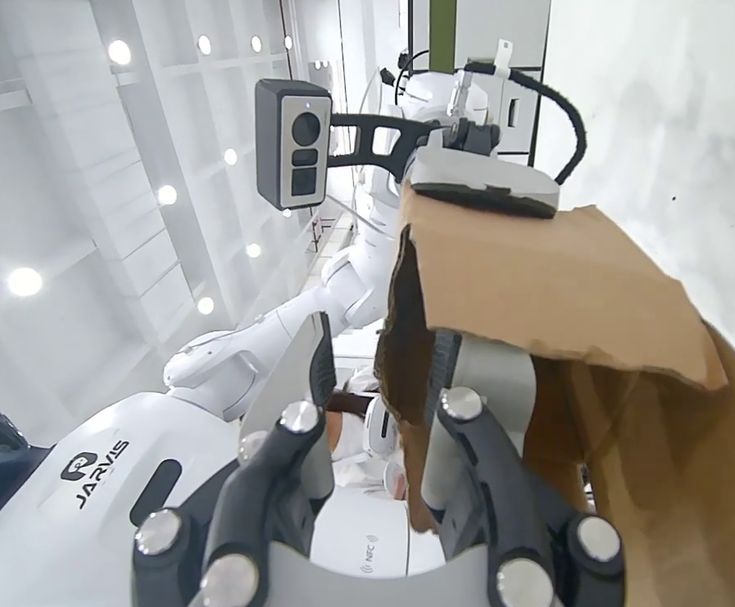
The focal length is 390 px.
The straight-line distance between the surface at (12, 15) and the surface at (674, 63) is 484.2 cm.
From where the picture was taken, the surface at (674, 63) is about 24.5 cm away.
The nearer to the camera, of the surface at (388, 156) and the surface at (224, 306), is the surface at (388, 156).
